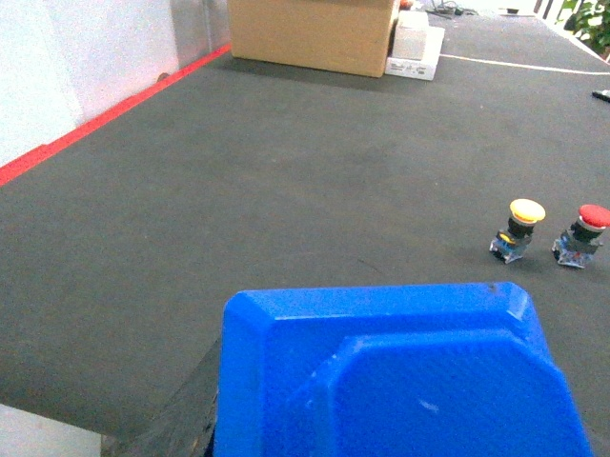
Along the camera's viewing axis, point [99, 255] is 19.1 inches out.
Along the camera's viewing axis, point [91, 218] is 21.3 inches out.
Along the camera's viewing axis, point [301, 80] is 41.1 inches out.
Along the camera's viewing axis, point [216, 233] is 20.7 inches out.
